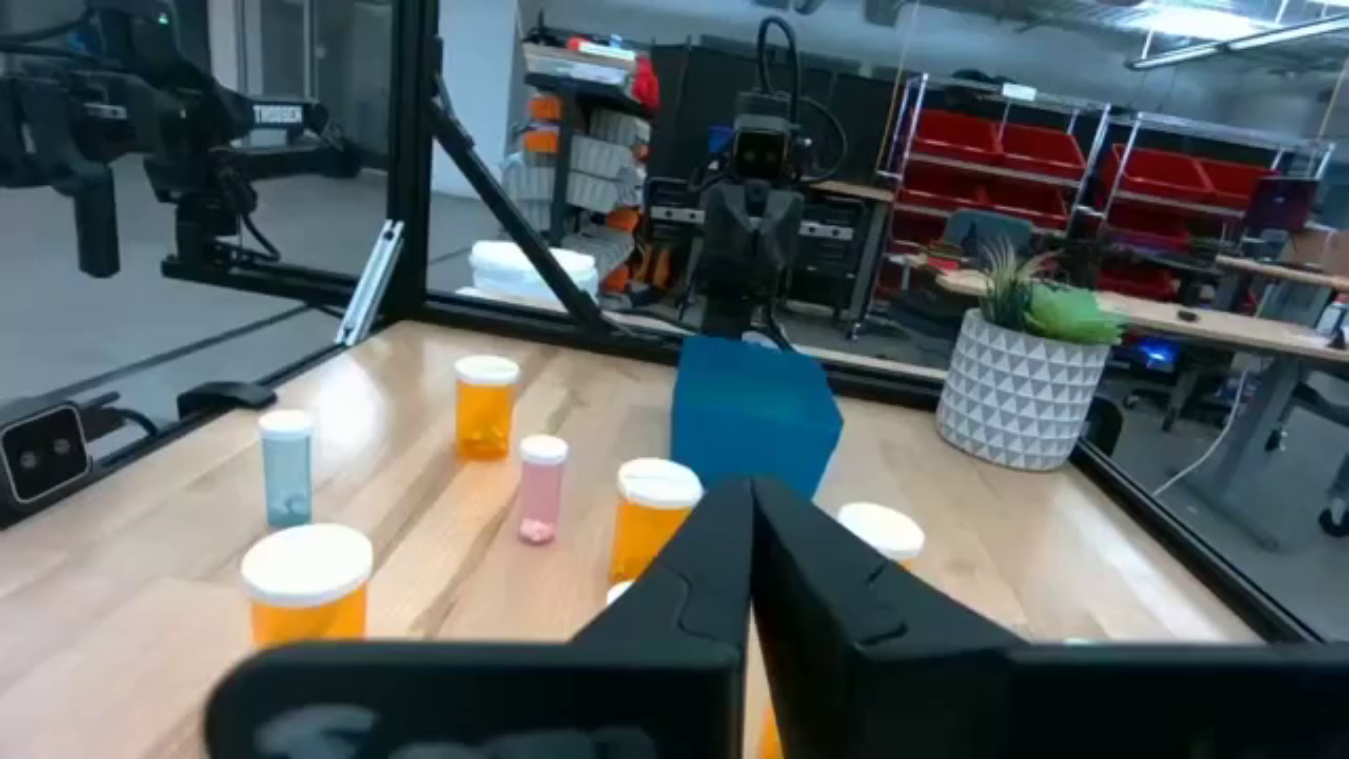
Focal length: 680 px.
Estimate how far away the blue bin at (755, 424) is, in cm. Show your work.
Real size ≈ 11.8 cm
Opposite edges: (672, 407), (839, 433)
Apparent size = √((839 - 672)² + (433 - 407)²) = 169 px
Distance from the camera = focal length × real size / apparent size = 680 × 11.8 / 169 = 47.5 cm
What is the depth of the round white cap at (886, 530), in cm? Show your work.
Real size ≈ 4.4 cm
Opposite edges: (845, 505), (919, 550)
Apparent size = √((919 - 845)² + (550 - 505)²) = 87 px
Distance from the camera = focal length × real size / apparent size = 680 × 4.4 / 87 = 34.4 cm
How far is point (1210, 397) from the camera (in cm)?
359.2
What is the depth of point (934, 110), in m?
3.863
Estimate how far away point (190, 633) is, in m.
0.297
